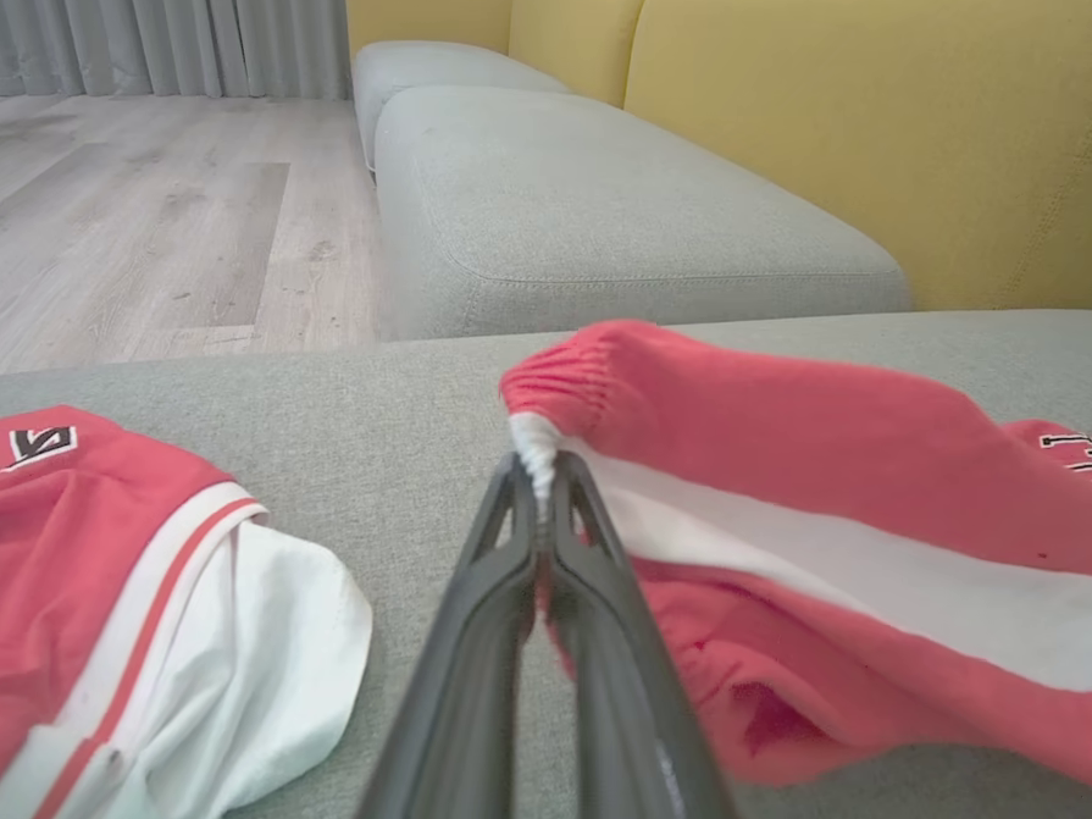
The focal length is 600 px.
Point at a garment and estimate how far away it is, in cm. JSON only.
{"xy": [932, 575], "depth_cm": 13.7}
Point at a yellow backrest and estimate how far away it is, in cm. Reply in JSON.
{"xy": [1008, 105], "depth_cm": 62.0}
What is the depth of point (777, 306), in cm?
62.0
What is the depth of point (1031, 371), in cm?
37.2
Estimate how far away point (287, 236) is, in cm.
149.5
